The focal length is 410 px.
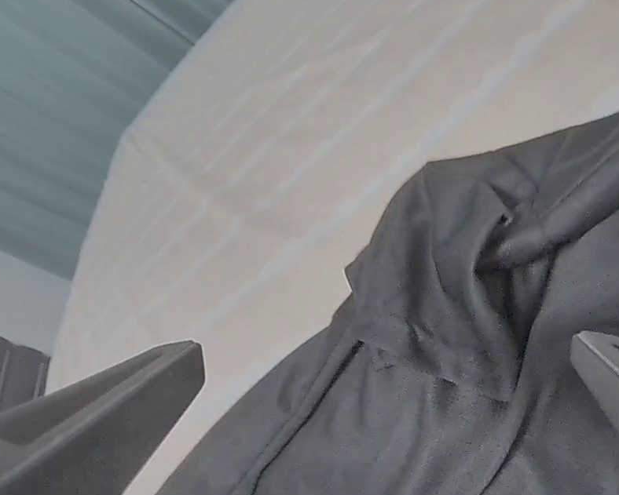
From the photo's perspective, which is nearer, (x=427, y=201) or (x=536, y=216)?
(x=536, y=216)

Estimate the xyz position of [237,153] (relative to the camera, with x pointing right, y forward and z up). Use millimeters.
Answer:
(-87, 475, 108)

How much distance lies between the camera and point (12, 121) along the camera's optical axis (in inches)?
59.98

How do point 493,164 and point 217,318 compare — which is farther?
point 217,318

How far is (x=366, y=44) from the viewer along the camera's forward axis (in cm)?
35.6

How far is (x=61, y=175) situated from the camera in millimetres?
1782

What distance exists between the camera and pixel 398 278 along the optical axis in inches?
7.67

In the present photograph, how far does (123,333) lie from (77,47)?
4.292 ft

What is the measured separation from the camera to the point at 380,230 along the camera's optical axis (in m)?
0.225

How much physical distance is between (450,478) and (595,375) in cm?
10.9

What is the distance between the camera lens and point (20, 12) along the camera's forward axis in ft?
3.870

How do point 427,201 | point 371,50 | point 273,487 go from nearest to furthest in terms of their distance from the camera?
point 427,201
point 273,487
point 371,50

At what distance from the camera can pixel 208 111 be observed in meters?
0.641

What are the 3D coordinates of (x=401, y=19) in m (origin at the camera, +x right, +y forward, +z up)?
(0.082, 0.328, 0.208)

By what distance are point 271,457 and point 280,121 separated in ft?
1.039

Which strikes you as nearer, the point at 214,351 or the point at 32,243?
the point at 214,351

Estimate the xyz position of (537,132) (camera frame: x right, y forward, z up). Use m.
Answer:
(0.123, 0.191, 0.058)

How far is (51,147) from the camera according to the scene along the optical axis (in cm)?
165.5

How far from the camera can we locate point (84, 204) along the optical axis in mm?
1936

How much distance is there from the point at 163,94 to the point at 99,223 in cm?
39.1

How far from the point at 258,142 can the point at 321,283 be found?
8.83 inches

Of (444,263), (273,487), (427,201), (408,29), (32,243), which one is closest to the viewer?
(444,263)

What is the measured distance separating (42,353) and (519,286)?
8.034 ft
